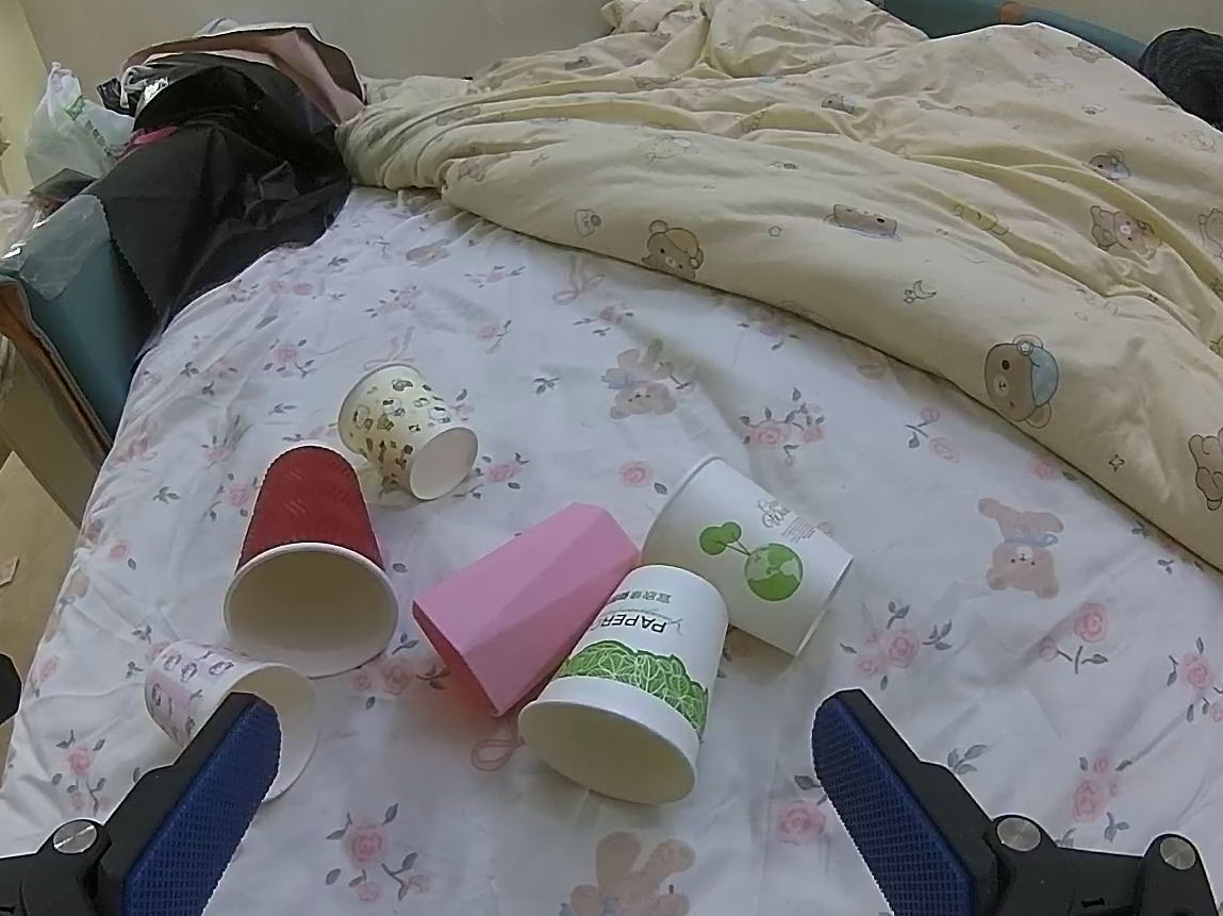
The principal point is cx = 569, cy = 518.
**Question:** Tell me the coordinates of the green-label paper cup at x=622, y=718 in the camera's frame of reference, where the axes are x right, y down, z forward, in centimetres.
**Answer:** [2.6, 7.0, 21.3]

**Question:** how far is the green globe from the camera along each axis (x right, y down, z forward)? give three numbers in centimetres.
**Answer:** [9.4, 2.4, 26.2]

